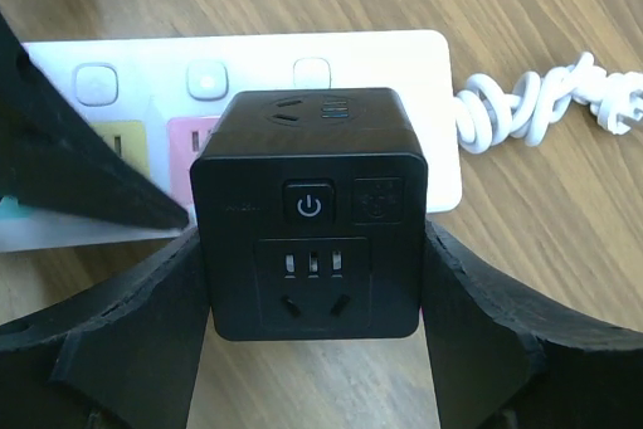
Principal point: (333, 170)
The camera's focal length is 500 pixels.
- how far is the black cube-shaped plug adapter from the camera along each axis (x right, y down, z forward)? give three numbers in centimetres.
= [-0.6, 0.2, 12.3]
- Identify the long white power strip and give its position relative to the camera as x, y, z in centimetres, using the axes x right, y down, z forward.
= [-7.0, -2.8, 19.2]
